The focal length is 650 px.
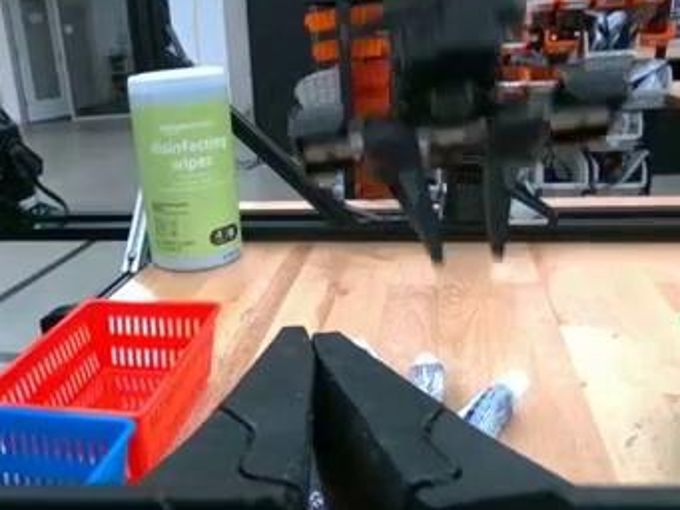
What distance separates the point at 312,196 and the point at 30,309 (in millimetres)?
2155

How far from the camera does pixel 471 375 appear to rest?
18.85 inches

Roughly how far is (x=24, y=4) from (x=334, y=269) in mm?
4703

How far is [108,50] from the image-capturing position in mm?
4532

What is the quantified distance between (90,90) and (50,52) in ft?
1.286

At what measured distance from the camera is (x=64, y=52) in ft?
14.715

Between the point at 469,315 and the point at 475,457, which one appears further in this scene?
the point at 469,315

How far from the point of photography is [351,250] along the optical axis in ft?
2.441

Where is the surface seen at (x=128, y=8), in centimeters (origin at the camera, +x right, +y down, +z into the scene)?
(-23.8, -27.9, 69.5)

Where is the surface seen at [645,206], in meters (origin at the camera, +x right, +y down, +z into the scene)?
(0.346, -0.057, 0.802)

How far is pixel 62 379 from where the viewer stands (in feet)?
1.406

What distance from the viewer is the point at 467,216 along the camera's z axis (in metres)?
0.752

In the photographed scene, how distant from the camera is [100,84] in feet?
15.057

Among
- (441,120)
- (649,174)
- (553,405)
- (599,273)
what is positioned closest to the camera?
(441,120)

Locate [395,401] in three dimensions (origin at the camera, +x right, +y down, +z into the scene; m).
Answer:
(0.006, 0.017, 0.077)

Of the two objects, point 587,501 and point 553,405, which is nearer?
point 587,501

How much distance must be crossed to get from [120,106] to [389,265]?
4.464m

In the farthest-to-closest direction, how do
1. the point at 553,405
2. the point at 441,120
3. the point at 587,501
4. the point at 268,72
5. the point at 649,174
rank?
the point at 268,72
the point at 649,174
the point at 553,405
the point at 441,120
the point at 587,501

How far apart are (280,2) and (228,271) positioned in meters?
3.236

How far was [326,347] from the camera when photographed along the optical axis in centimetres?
9.4

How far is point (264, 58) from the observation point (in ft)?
12.029

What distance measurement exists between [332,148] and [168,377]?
168mm

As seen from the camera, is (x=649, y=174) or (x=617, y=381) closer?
(x=617, y=381)
